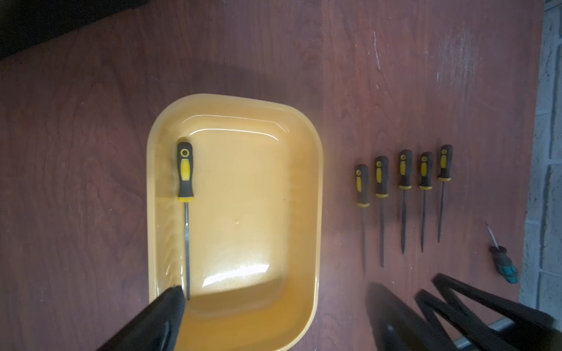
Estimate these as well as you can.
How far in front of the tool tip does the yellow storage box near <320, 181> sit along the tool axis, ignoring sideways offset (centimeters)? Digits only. 13
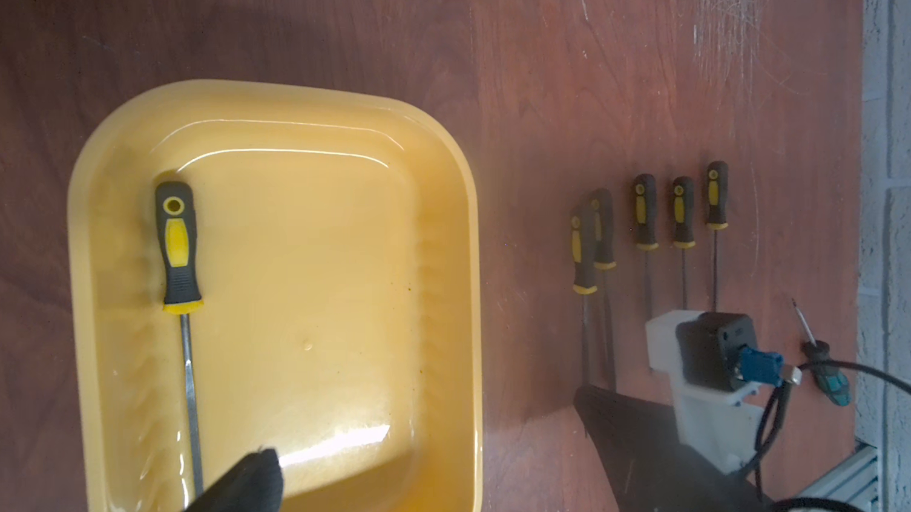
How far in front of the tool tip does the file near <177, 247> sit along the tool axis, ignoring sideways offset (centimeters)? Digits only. 11
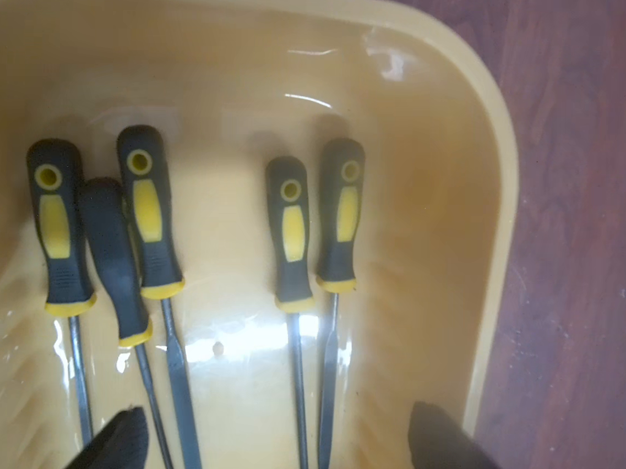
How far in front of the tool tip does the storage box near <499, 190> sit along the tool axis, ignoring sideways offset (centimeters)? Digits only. 4
